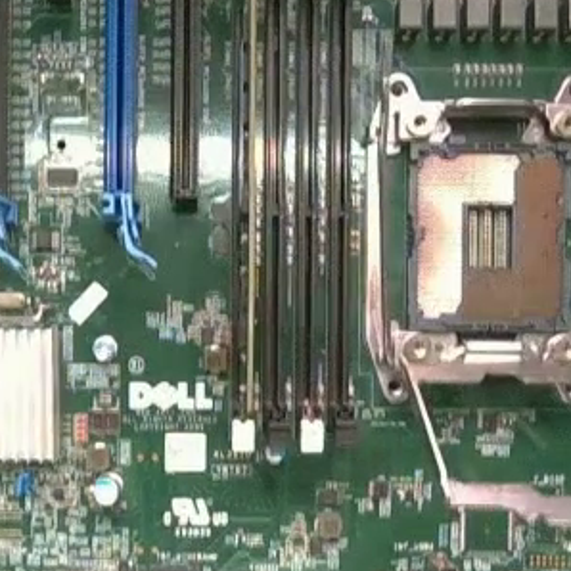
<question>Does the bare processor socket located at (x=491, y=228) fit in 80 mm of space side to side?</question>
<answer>Yes.</answer>
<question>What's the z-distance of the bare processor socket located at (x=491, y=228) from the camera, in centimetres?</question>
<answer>~23.7 cm.</answer>
